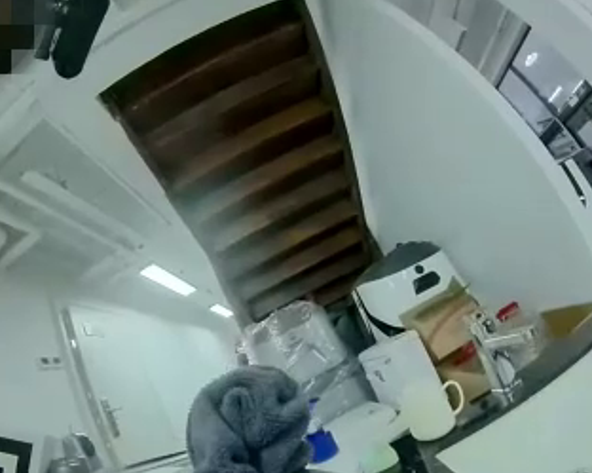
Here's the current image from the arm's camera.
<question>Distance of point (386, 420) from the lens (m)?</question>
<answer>0.95 m.</answer>
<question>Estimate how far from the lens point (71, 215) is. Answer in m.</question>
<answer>1.72 m.</answer>
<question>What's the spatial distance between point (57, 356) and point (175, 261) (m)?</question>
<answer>1.80 m.</answer>
